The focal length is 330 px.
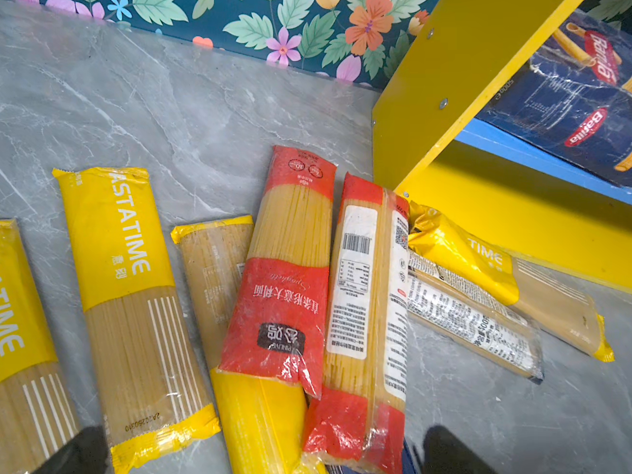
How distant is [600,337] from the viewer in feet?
1.539

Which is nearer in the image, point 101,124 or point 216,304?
point 216,304

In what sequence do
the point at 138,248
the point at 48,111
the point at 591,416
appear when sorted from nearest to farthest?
the point at 138,248
the point at 48,111
the point at 591,416

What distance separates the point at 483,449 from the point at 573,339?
0.655ft

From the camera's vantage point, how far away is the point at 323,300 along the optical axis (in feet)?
1.034

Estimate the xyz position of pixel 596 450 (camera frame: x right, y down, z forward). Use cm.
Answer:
(31.6, 23.1, 41.3)

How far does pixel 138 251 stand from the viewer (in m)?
0.282

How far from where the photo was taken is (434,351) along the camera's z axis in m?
0.395

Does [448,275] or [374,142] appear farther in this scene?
[374,142]

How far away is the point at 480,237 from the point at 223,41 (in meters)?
0.487

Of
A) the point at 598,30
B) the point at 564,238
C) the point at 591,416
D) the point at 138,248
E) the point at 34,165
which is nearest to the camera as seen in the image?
the point at 138,248

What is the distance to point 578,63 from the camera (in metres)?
0.359

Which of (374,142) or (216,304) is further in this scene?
(374,142)

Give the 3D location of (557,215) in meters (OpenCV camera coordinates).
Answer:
(0.384, -0.030, 0.600)

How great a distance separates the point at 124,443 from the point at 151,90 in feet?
1.300

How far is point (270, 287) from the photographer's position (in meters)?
0.294

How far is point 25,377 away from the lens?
20.1 cm

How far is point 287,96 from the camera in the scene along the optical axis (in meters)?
0.518

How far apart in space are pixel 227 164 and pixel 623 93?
384 millimetres

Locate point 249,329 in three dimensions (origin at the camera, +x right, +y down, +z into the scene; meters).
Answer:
(-0.058, 0.074, 0.266)

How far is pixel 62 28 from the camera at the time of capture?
0.416m

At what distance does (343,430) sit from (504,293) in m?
0.282

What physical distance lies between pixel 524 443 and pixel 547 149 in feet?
0.965
